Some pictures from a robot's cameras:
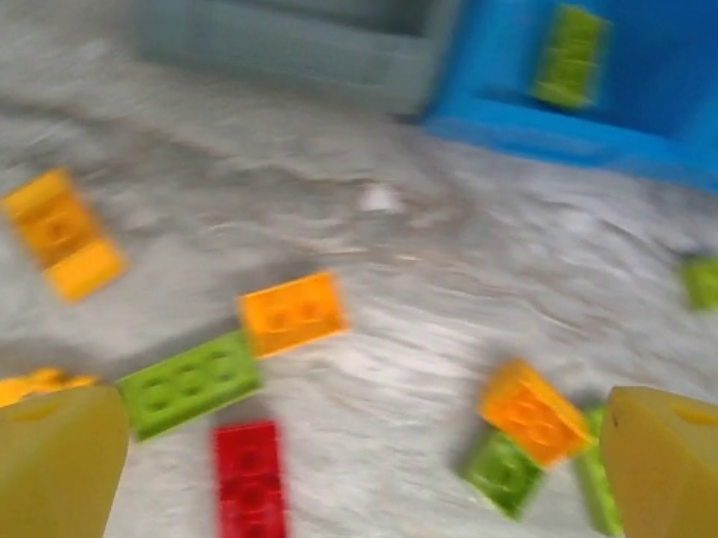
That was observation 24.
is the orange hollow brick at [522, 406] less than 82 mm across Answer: yes
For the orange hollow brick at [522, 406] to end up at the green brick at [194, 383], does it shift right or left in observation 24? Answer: left
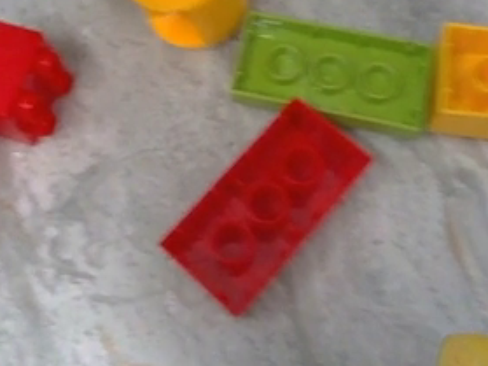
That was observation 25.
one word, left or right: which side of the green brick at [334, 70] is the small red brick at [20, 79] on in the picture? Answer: left
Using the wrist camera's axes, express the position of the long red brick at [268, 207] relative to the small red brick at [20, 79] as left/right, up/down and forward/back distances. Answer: 79 mm right, 40 mm down, 5 mm back
